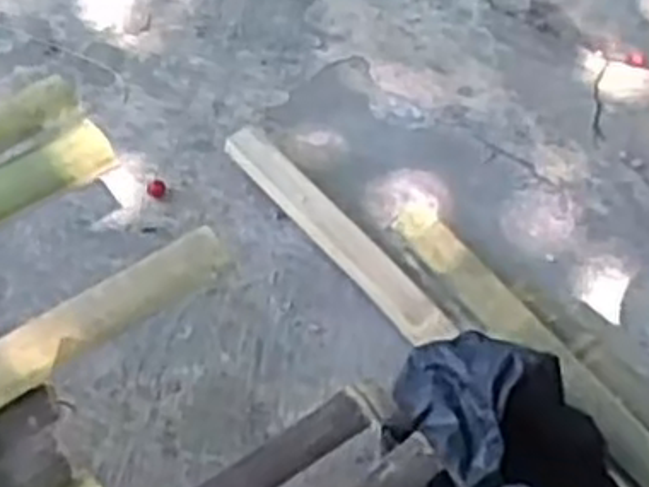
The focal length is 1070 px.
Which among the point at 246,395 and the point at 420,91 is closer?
the point at 246,395

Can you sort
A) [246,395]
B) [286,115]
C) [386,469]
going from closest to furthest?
1. [386,469]
2. [246,395]
3. [286,115]

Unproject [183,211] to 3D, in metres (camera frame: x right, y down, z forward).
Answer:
(-0.107, -0.024, 0.812)

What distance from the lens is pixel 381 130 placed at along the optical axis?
903 mm

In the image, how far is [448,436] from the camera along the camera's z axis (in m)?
0.627

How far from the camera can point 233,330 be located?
2.484ft

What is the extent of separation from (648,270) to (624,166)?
10.2cm

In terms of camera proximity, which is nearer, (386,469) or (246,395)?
(386,469)

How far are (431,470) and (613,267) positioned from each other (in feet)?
1.001

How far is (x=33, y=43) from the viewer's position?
0.898 m

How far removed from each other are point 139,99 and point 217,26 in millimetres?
115

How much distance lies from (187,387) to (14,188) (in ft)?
0.635

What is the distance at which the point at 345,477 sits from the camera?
2.338 feet

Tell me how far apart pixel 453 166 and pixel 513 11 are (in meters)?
0.203

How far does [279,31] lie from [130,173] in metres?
0.212

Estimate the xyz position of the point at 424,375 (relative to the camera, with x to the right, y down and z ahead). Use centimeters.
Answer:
(5.6, 7.5, 65.3)

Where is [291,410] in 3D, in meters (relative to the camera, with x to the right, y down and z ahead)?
(-0.024, 0.109, 0.732)

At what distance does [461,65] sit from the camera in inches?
37.75

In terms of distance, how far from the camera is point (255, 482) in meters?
0.581

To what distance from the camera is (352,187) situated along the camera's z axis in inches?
33.64

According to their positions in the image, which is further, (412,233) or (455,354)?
(412,233)

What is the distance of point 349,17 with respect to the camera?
0.973m

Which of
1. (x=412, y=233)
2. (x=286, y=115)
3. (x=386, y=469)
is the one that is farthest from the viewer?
(x=286, y=115)
